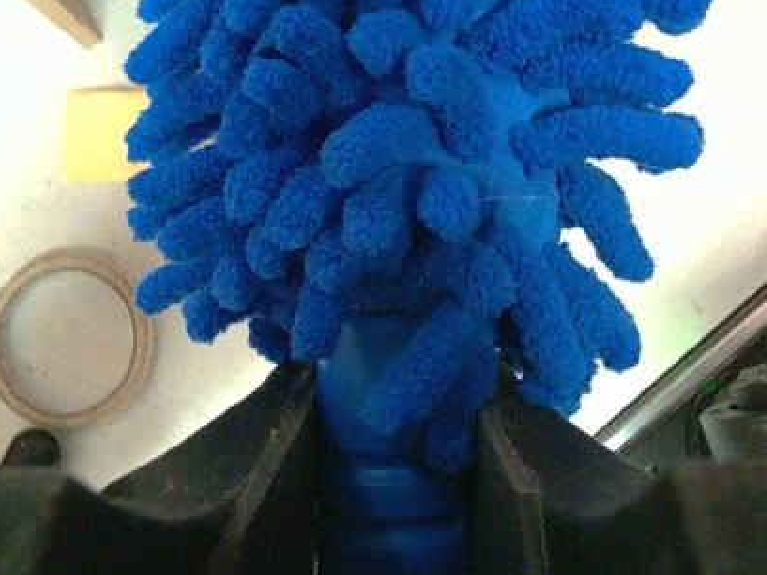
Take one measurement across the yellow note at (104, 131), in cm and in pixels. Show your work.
Actual size: about 5.2 cm
Endpoints: (104, 90), (104, 181)
Size in the image = 181 - 90 = 91 px
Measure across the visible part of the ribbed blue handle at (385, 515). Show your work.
Actual size: about 2.1 cm
Endpoints: (320, 515), (467, 515)
Size in the image = 467 - 320 = 147 px
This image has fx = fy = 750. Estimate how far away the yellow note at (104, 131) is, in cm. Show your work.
Distance from the camera = focal length * actual size / size in the image = 750 * 5.2 / 91 = 42.9 cm
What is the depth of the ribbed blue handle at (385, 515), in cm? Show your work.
Distance from the camera = focal length * actual size / size in the image = 750 * 2.1 / 147 = 10.7 cm
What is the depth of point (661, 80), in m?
0.11
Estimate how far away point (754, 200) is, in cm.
39.3
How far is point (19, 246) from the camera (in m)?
0.42
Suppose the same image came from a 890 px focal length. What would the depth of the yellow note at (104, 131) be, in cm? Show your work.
Distance from the camera = focal length * actual size / size in the image = 890 * 5.2 / 91 = 50.9 cm
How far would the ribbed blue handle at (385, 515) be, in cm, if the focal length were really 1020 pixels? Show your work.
Distance from the camera = focal length * actual size / size in the image = 1020 * 2.1 / 147 = 14.6 cm
